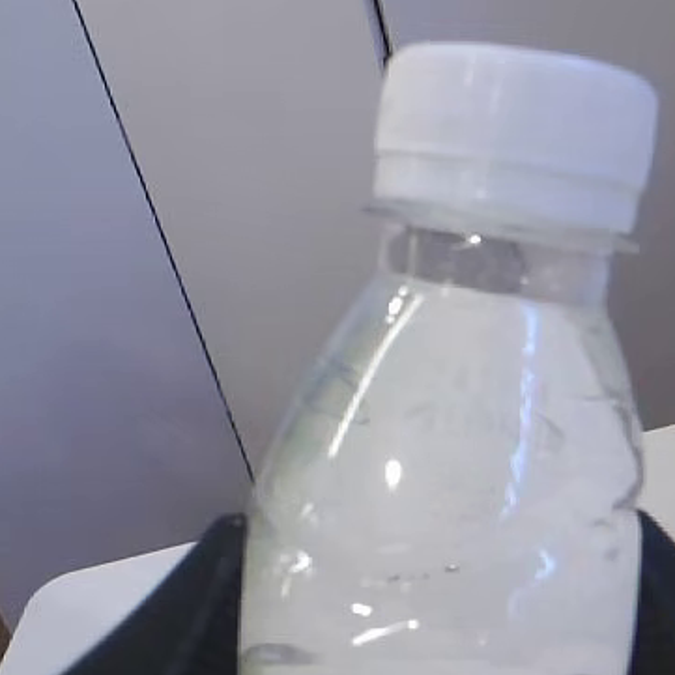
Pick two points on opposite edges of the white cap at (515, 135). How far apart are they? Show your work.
True size ≈ 1.8 cm
Edges: (503, 222), (527, 51)
Size in pixels = √((527 - 503)² + (222 - 51)²) = 173 px
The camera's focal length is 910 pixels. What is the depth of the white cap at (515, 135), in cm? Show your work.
Distance from the camera = focal length · true size / size in pixels = 910 · 1.8 / 173 = 9.5 cm
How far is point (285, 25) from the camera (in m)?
1.180
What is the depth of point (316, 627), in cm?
9.4
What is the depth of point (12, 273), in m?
1.305
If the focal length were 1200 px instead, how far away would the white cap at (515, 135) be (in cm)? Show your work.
Distance from the camera = focal length · true size / size in pixels = 1200 · 1.8 / 173 = 12.5 cm
